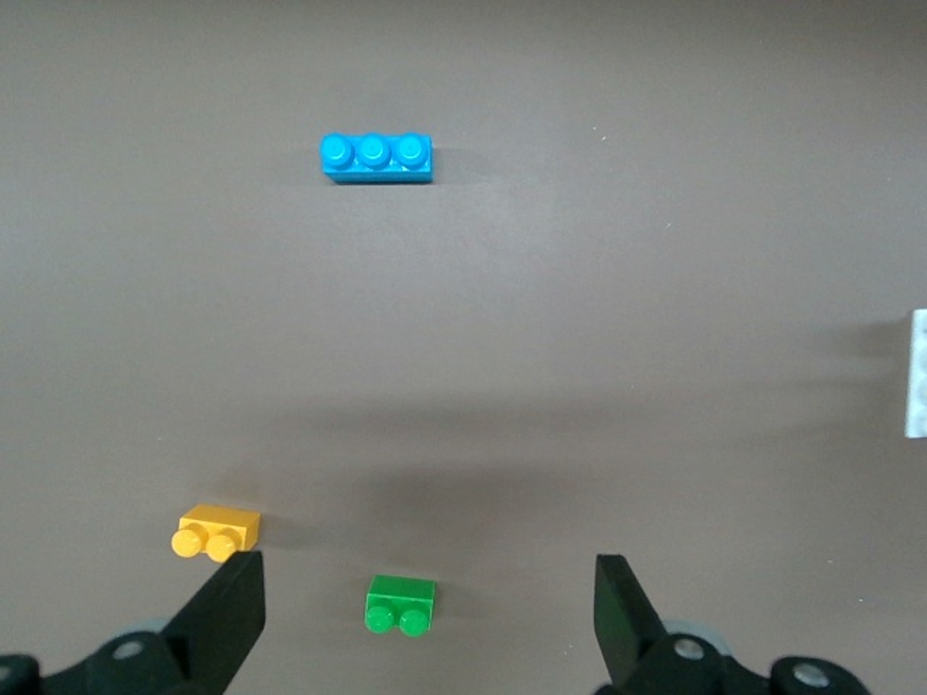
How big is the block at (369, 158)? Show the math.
Physical size ≈ 9.3 cm
Opposite edges: (320, 158), (430, 158)
Apparent size = 430 − 320 = 110 px
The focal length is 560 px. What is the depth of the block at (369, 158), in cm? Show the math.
Distance from the camera = focal length × physical size ÷ apparent size = 560 × 9.3 ÷ 110 = 47.3 cm
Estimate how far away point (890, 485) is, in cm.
56.0
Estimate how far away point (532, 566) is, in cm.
56.8
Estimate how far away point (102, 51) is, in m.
0.509
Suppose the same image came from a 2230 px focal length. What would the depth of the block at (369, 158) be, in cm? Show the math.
Distance from the camera = focal length × physical size ÷ apparent size = 2230 × 9.3 ÷ 110 = 188.5 cm
